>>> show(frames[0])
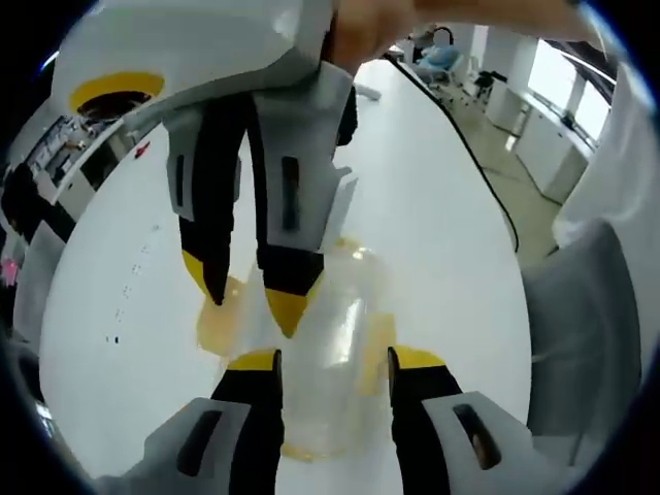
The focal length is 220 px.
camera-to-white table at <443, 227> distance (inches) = 11
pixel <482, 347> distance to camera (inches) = 8
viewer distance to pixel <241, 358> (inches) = 3
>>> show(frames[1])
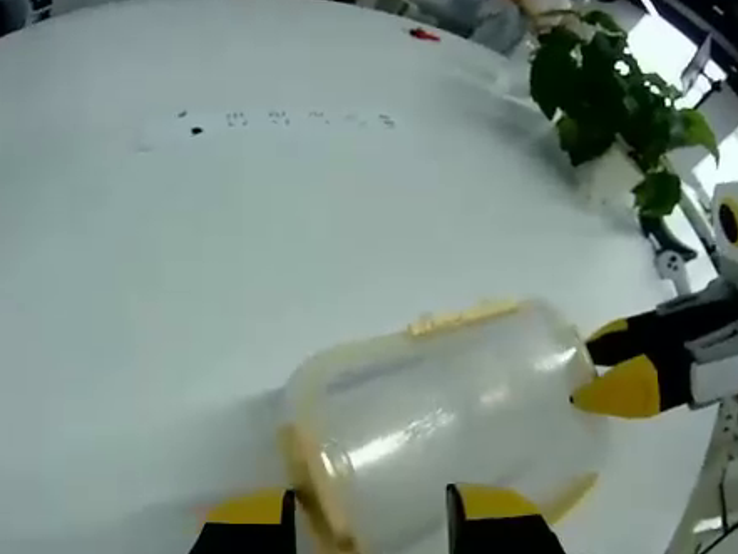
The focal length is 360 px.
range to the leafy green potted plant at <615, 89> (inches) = 15
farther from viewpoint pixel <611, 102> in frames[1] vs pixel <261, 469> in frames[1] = pixel <611, 102> in frames[1]
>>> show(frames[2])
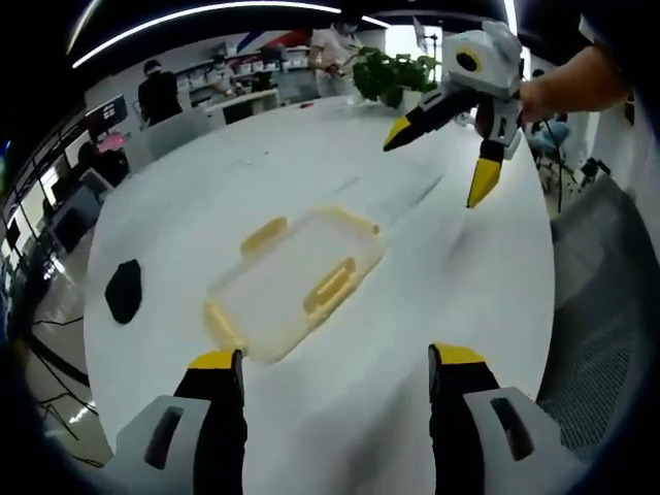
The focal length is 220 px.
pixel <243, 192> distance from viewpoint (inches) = 14
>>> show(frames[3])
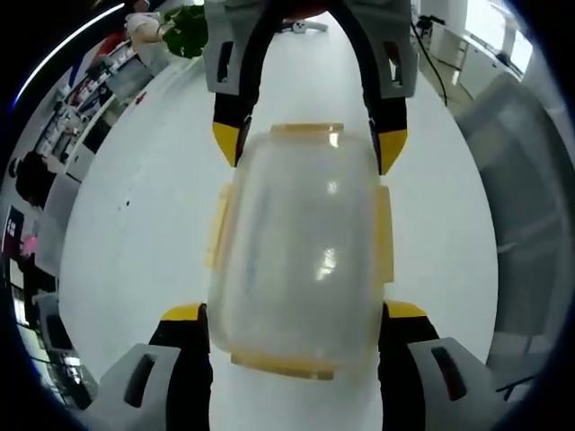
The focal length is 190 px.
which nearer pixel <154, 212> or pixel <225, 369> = pixel <225, 369>
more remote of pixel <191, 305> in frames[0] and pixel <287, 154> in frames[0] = pixel <191, 305> in frames[0]
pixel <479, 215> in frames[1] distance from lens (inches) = 14
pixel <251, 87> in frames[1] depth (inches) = 13
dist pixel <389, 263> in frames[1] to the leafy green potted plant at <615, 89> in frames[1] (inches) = 17
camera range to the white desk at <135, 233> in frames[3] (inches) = 9
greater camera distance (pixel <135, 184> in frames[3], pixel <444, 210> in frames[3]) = pixel <135, 184> in frames[3]
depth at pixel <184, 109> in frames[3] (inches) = 13
